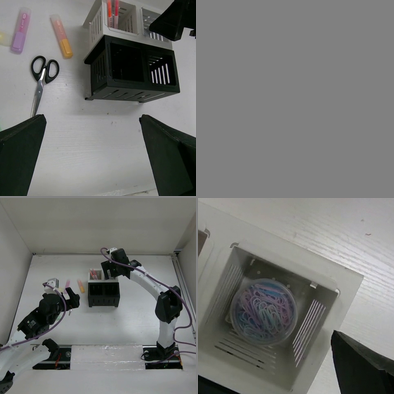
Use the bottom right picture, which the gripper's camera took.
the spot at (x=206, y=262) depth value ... 6.2in
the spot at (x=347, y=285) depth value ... 6.5in
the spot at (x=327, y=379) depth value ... 11.9in
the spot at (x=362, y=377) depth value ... 3.9in
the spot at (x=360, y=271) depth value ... 11.7in
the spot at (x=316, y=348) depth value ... 6.5in
